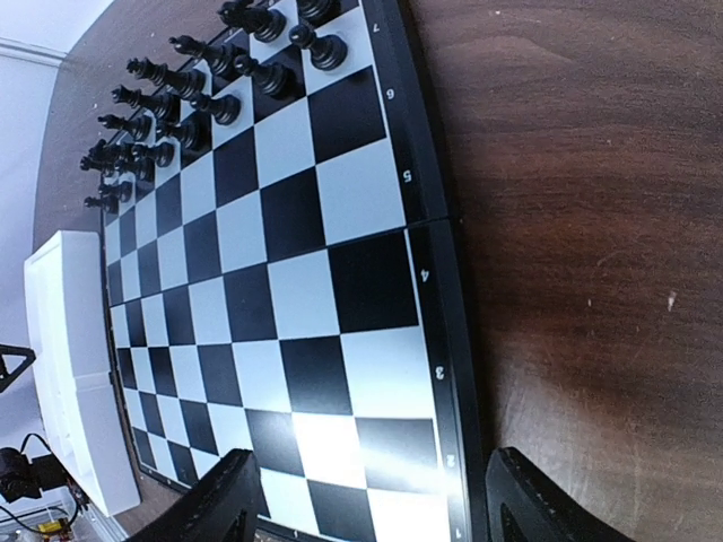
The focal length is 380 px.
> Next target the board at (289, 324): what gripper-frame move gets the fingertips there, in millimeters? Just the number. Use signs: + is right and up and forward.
(-34, +4, +70)
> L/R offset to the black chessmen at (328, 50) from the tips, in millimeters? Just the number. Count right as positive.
-17
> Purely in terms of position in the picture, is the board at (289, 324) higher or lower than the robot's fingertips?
higher
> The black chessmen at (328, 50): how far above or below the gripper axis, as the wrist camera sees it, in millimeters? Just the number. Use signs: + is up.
+112
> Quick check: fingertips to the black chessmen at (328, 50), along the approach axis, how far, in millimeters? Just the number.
95
